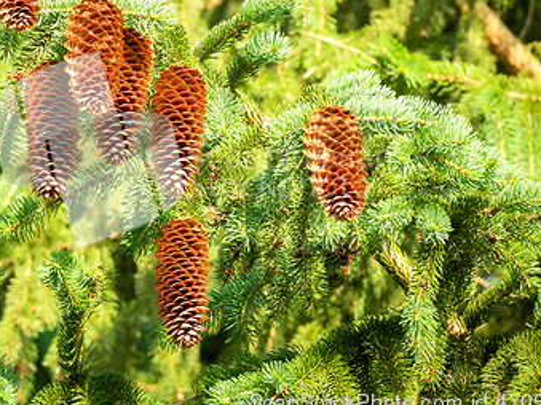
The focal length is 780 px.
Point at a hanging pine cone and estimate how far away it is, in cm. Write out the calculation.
Pixel: (126, 101)
Edges: (112, 163), (141, 35)
Size in pixels = √((141 - 112)² + (163 - 35)²) = 131 px
Real size ≈ 11.1 cm
Distance = focal length × real size / size in pixels = 780 × 11.1 / 131 = 66.1 cm
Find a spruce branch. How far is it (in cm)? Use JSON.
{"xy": [251, 16], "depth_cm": 76.1}
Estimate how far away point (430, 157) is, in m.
0.707
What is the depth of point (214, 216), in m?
0.784
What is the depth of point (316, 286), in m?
0.789
